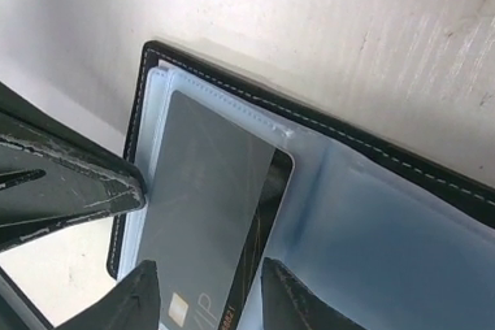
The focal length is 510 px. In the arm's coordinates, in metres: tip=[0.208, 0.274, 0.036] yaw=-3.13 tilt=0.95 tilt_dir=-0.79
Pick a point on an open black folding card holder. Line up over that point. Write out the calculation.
Open black folding card holder: pixel (422, 269)
Going straight down, the gripper lands at: (253, 254)
Error right in the image ≈ 0.051 m
Error up in the image ≈ 0.006 m (as if seen from straight overhead; perspective puts the point's pixel below the landing spot)
Image right, in the arm's axes = (cos(yaw), sin(yaw)) = (cos(-3.13), sin(-3.13)) = (-1.000, -0.012)
Image up, in the arm's axes = (-sin(yaw), cos(yaw)) = (0.012, -1.000)
Move = error right · image right + error up · image up = 0.051 · (-1.000, -0.012) + 0.006 · (0.012, -1.000) = (-0.051, -0.007) m
Goal = tip + move = (0.208, 0.274) + (-0.051, -0.007) = (0.157, 0.267) m
Distance to move = √((-0.051)² + (-0.007)²) = 0.051 m
Lined up to begin with (within 0.02 m)? 0.051 ≥ 0.02, so no
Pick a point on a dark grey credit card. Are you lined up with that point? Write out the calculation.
Dark grey credit card: pixel (208, 191)
Going straight down, the gripper lands at: (253, 254)
Error right in the image ≈ -0.020 m
Error up in the image ≈ 0.018 m
Image right, in the arm's axes = (cos(yaw), sin(yaw)) = (cos(-3.13), sin(-3.13)) = (-1.000, -0.012)
Image up, in the arm's axes = (-sin(yaw), cos(yaw)) = (0.012, -1.000)
Move = error right · image right + error up · image up = -0.020 · (-1.000, -0.012) + 0.018 · (0.012, -1.000) = (0.020, -0.018) m
Goal = tip + move = (0.208, 0.274) + (0.020, -0.018) = (0.228, 0.256) m
Distance to move = √(0.020² + (-0.018)²) = 0.027 m
Lined up (within 0.02 m)? 0.027 ≥ 0.02, so no
